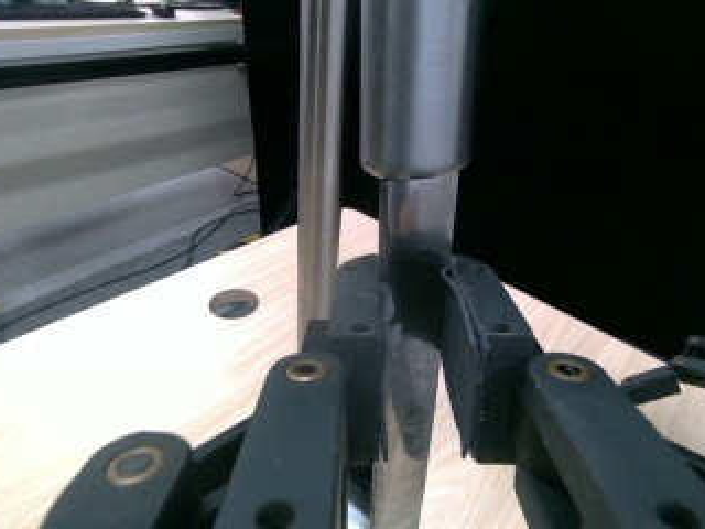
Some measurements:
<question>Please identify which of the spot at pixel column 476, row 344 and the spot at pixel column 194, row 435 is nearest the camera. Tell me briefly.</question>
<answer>The spot at pixel column 476, row 344.</answer>
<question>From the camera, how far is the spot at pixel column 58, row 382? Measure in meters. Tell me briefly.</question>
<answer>Depth: 0.39 meters.</answer>
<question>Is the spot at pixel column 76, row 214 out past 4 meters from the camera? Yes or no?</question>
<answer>no</answer>
